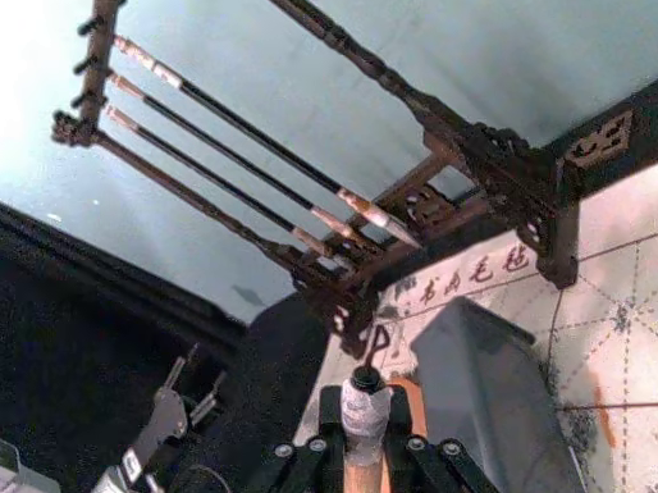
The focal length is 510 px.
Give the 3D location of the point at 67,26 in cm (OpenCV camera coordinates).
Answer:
(-28.2, -23.8, 54.2)

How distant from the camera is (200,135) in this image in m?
0.389

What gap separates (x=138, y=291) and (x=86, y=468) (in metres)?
0.346

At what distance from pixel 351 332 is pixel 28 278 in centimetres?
79.9

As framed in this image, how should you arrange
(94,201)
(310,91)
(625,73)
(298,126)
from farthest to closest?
(94,201)
(298,126)
(310,91)
(625,73)

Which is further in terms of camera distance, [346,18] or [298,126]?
[298,126]

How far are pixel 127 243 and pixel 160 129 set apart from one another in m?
0.442

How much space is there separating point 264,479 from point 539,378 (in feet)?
0.632

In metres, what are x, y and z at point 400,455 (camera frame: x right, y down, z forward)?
(0.021, 0.062, 0.151)

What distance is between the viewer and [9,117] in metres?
0.742

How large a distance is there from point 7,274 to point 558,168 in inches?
40.87

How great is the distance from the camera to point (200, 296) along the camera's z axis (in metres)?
1.112

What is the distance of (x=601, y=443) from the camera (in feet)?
0.779

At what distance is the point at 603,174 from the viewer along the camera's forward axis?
34.2 cm

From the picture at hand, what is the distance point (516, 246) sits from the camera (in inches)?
15.08

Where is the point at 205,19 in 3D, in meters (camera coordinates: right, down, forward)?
(-0.113, -0.208, 0.460)

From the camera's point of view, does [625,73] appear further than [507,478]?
Yes

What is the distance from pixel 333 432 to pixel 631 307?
0.193 meters

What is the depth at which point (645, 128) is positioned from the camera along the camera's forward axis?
0.329 m

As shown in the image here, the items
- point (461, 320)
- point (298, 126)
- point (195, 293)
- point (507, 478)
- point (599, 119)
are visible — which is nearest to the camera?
point (507, 478)

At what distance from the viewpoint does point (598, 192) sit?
1.101 ft

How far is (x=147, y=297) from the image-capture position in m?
1.076
